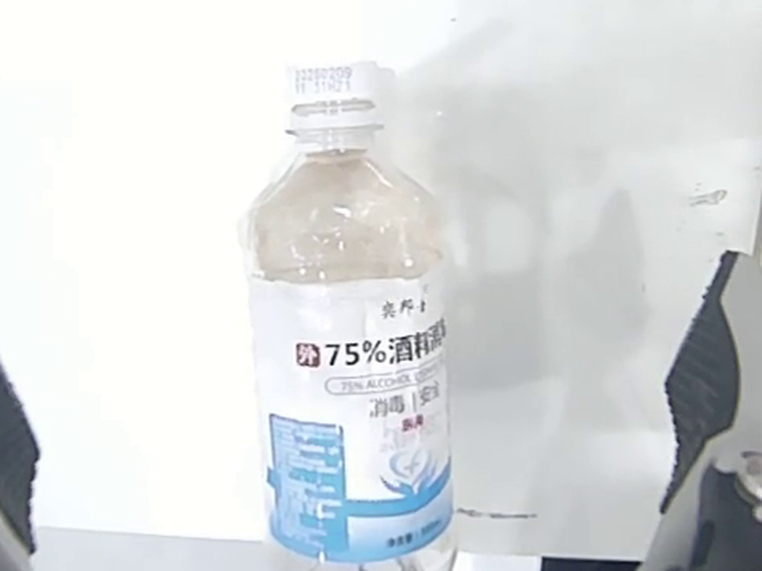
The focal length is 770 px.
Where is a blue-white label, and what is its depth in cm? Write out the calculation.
Location: (350, 364)
Edge pixels: (347, 282), (357, 560)
Size in pixels = √((357 − 347)² + (560 − 282)²) = 278 px
Actual size ≈ 8.3 cm
Depth = focal length × actual size / size in pixels = 770 × 8.3 / 278 = 23.0 cm
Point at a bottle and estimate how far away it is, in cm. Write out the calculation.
Location: (342, 241)
Edge pixels: (253, 348), (446, 339)
Size in pixels = √((446 − 253)² + (348 − 339)²) = 193 px
Actual size ≈ 5.7 cm
Depth = focal length × actual size / size in pixels = 770 × 5.7 / 193 = 22.7 cm
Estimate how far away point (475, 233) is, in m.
0.283
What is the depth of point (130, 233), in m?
0.289
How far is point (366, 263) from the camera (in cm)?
21.5
